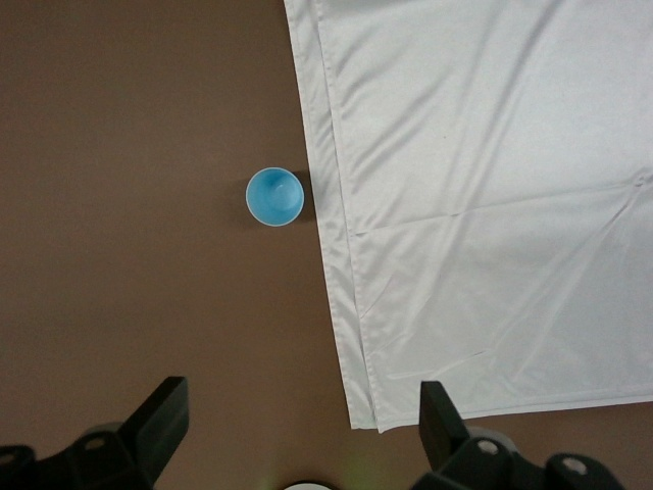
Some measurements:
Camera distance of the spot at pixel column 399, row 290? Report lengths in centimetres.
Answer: The spot at pixel column 399, row 290 sits about 62.4 cm away.
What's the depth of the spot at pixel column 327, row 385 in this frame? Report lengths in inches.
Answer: 26.0 in or so.
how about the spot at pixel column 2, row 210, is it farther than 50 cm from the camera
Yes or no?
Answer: Yes
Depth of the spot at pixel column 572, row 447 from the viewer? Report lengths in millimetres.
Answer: Depth: 676 mm.
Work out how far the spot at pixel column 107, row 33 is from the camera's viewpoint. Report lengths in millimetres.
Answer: That's 556 mm.
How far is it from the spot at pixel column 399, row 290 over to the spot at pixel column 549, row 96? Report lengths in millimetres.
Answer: The distance is about 355 mm.
